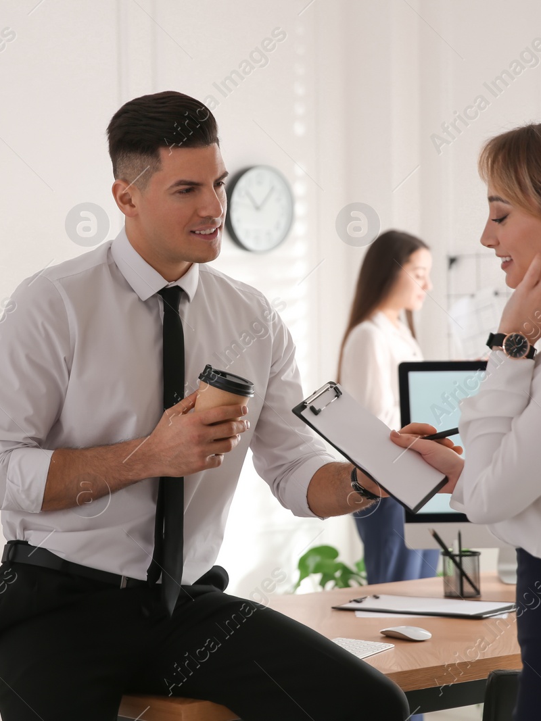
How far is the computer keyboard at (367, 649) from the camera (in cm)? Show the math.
Opposite edges: (331, 640), (392, 647)
Physical size ≈ 11.6 cm
Size in pixels = sqrt((392 - 331)^2 + (647 - 640)^2) = 61 px
Focal length ≈ 1010 px
Depth = focal length * physical size / size in pixels = 1010 * 11.6 / 61 = 192.1 cm
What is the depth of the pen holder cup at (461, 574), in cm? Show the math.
Opposite edges: (461, 550), (461, 598)
Physical size ≈ 11.9 cm
Size in pixels = 598 - 550 = 48 px
Depth = focal length * physical size / size in pixels = 1010 * 11.9 / 48 = 250.4 cm
